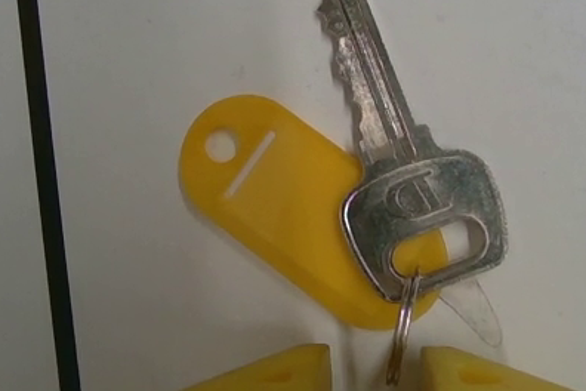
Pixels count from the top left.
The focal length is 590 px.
Is the offset between the key at (419,187) and the gripper's pointing line at most 2 inches? (yes/no)
Answer: Yes
Does the yellow tag at (277,193) lie to the right of the claw here? (yes/no)
Answer: No
So the gripper's too close to the yellow tag at (277,193) — which way should it move in the image, up or down?
Answer: down
